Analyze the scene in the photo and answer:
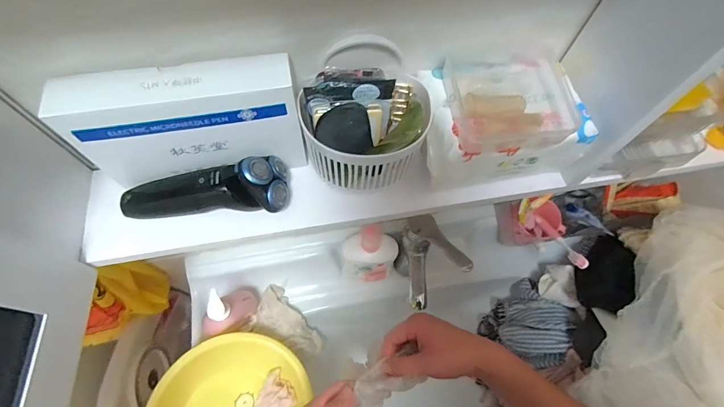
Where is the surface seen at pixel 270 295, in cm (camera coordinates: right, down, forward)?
(-16.9, 17.0, 66.2)

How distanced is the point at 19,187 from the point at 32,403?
0.537 ft

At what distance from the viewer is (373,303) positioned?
0.71 meters

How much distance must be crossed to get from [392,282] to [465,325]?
205 millimetres

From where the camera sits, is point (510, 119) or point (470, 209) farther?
point (470, 209)

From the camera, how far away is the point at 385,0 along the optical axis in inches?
17.76

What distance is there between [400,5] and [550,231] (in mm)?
430

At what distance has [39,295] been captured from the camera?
0.922ft

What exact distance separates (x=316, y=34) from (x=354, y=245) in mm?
323

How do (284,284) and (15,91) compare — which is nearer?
(15,91)

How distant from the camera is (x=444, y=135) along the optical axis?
319mm

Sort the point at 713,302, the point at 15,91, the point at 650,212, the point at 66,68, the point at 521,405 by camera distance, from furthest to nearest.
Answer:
the point at 650,212 > the point at 713,302 > the point at 521,405 > the point at 66,68 > the point at 15,91

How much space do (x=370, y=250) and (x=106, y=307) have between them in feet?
1.41

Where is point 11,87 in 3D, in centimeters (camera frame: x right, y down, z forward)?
(-28.5, -9.4, 29.0)

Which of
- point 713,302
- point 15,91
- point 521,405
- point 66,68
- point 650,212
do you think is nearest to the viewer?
point 15,91

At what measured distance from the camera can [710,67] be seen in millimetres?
248

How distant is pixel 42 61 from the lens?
31.5cm

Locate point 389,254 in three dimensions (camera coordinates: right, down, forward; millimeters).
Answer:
(46, 88, 611)

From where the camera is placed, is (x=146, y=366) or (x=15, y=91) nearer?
(x=15, y=91)

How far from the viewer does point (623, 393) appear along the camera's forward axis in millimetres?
473

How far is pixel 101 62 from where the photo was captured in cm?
36.3

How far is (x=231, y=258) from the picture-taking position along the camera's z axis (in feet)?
2.11

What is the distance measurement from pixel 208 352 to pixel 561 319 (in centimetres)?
57.6
